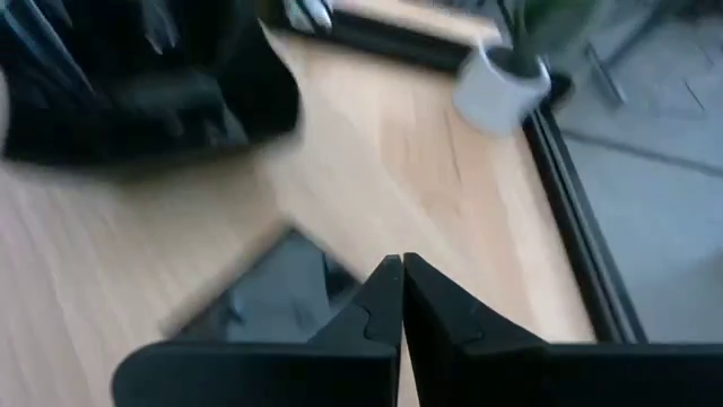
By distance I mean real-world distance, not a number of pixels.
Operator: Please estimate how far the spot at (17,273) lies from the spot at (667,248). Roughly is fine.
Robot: From the spot at (17,273) to the spot at (667,248) it is 2347 millimeters.
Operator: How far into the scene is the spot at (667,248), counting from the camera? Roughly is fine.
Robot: The spot at (667,248) lies at roughly 1809 millimeters from the camera.
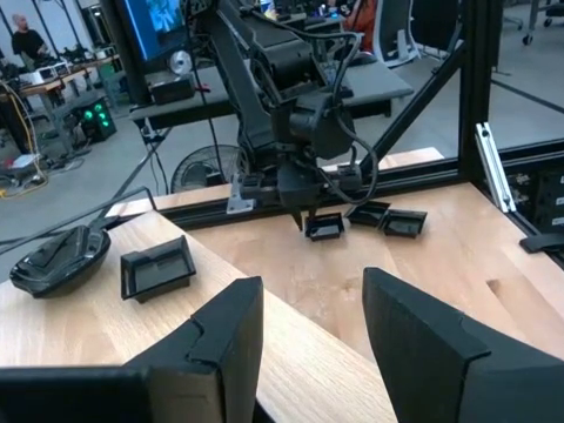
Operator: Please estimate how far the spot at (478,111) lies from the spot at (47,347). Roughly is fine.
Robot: From the spot at (478,111) to the spot at (47,347) it is 645 millimeters.
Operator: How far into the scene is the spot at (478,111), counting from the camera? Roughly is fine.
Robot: The spot at (478,111) lies at roughly 607 millimeters from the camera.
